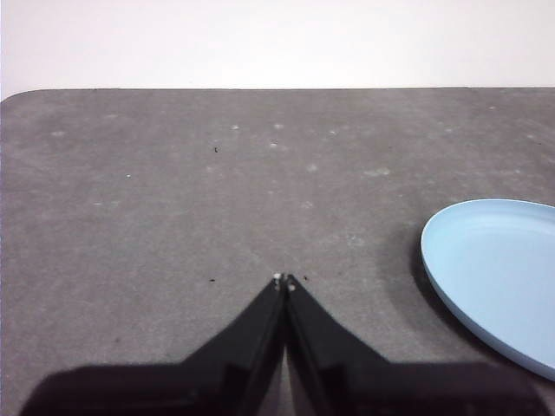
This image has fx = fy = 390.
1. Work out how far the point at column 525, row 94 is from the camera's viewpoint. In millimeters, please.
774 millimeters.
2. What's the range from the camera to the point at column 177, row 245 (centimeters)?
33.5 centimeters.
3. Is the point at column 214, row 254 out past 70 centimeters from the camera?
No.
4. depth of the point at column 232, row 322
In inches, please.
3.8 inches.
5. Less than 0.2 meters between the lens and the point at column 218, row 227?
No.
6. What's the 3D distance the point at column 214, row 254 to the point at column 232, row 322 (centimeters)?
23.6 centimeters.
